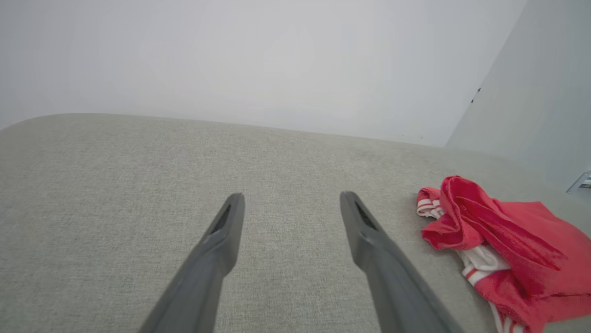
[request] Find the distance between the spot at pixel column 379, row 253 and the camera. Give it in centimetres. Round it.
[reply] From where the picture was taken, the spot at pixel column 379, row 253 is about 7 cm away.
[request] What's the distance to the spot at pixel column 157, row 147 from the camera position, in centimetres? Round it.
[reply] From the viewpoint of this photo, the spot at pixel column 157, row 147 is 32 cm away.
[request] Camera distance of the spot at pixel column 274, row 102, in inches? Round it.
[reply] The spot at pixel column 274, row 102 sits 24 in from the camera.
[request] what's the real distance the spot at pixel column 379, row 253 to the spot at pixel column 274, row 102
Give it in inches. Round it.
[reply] Going straight from the spot at pixel column 379, row 253 to the spot at pixel column 274, row 102 covers 22 in.
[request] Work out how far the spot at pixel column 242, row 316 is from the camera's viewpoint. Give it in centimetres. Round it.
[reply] The distance from the camera to the spot at pixel column 242, row 316 is 17 cm.
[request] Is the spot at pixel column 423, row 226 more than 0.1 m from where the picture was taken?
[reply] Yes
